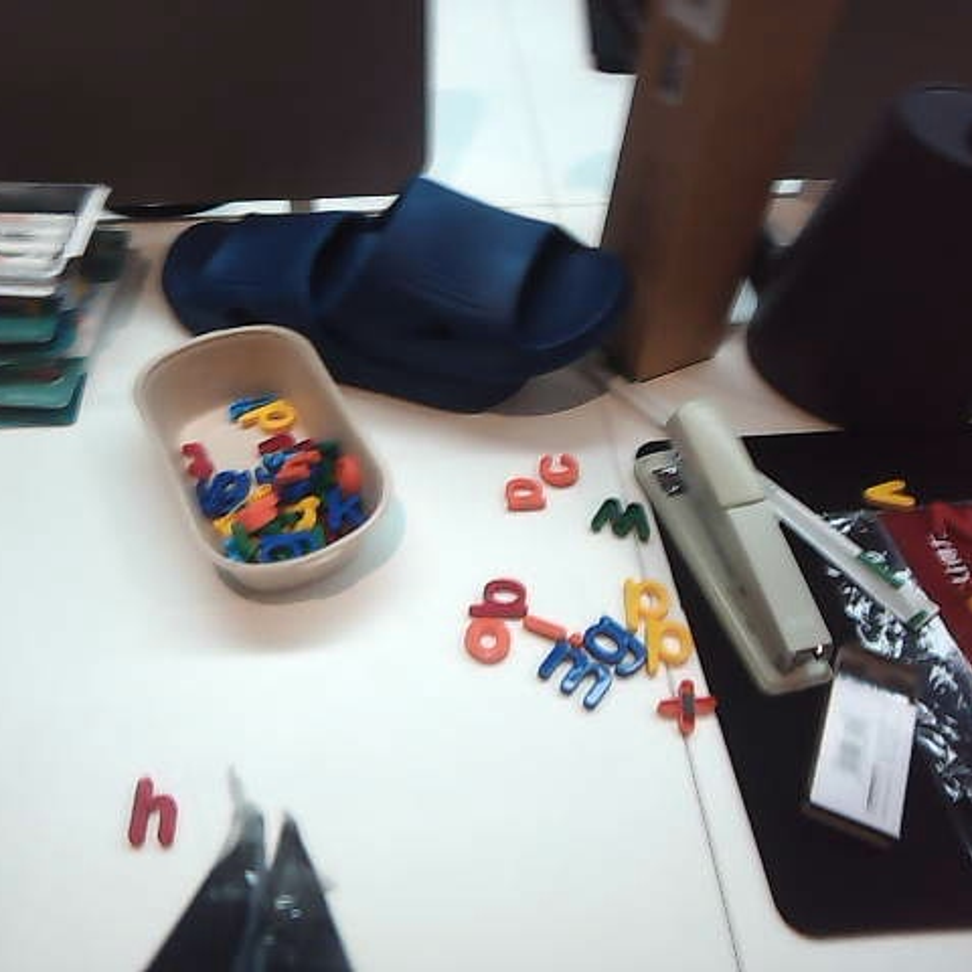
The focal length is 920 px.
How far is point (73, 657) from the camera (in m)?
0.495
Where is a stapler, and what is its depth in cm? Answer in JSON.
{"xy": [738, 535], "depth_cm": 46.8}
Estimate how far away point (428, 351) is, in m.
0.561
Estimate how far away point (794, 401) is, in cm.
59.6
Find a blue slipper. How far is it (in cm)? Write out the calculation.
Location: (403, 282)
Opposite edges: (360, 387), (429, 179)
Apparent span = √((429 - 360)² + (387 - 179)²) = 219 px
Real span ≈ 13.7 cm
Distance = focal length × real span / apparent span = 920 × 13.7 / 219 = 57.6 cm
